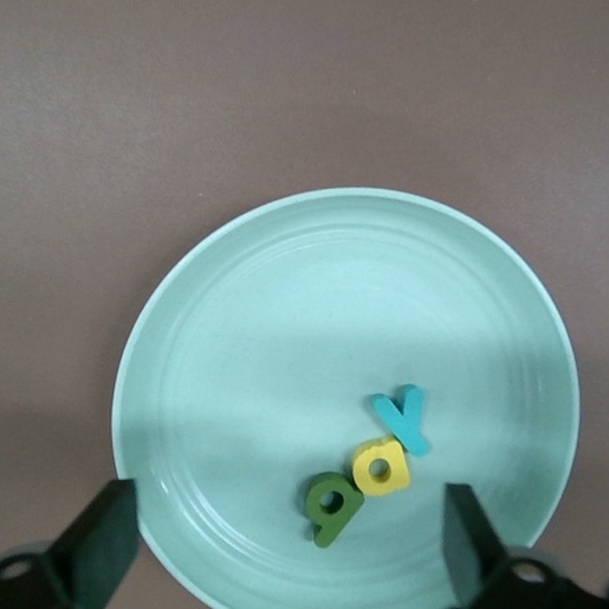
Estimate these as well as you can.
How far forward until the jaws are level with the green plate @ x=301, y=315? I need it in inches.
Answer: 3.2 inches.
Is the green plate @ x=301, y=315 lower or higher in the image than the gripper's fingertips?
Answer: Higher.
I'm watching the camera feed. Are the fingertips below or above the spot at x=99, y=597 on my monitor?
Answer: Above.
